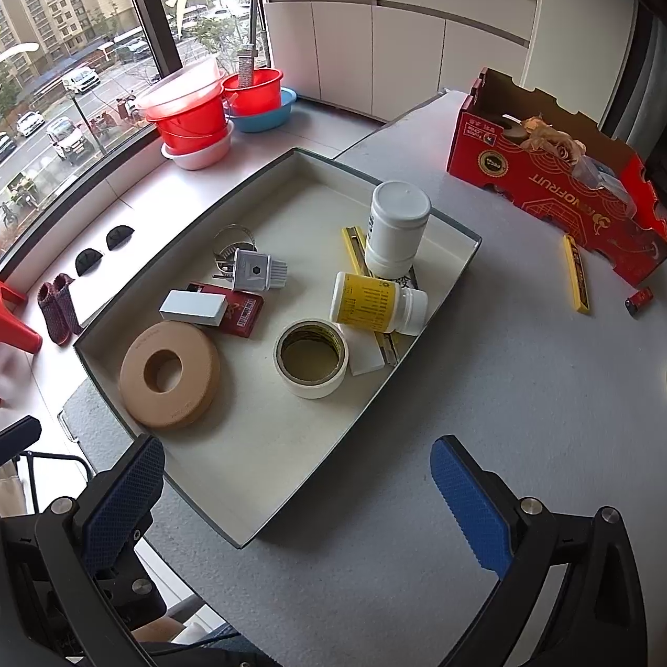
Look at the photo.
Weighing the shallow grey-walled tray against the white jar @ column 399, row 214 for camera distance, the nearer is the white jar.
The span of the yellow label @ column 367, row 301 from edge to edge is 3.3cm.
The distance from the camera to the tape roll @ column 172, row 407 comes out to 21.1cm.
